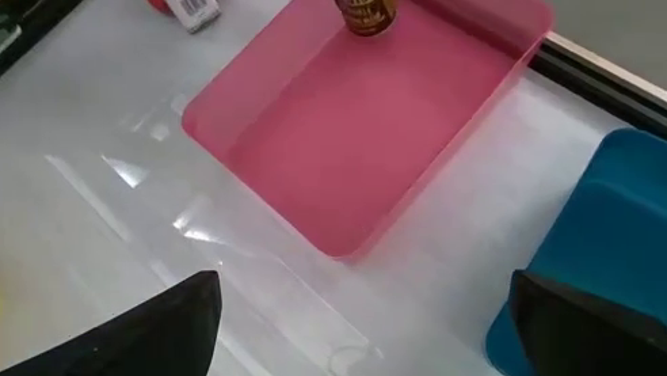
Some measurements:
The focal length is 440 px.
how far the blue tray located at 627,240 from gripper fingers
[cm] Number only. 30.0
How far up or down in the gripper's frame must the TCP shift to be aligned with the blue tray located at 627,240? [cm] 7.7 down
